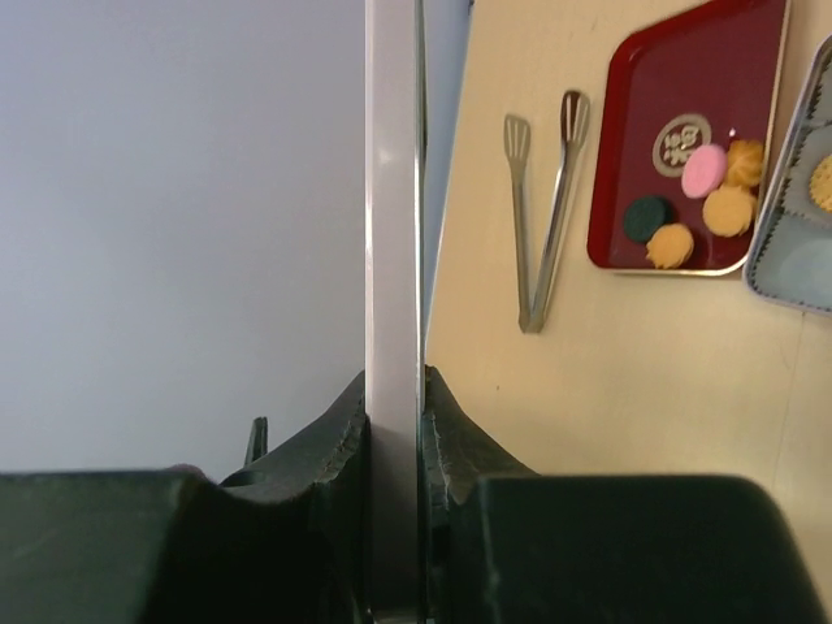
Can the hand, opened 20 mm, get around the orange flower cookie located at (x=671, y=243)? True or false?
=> False
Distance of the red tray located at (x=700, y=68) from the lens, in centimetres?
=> It's 45.6 cm away.
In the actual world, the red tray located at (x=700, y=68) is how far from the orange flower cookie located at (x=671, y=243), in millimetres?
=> About 164 mm, straight-line.
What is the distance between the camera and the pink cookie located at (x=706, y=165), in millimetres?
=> Maybe 424 mm.
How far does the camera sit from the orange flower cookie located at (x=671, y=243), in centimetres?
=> Roughly 44.1 cm.
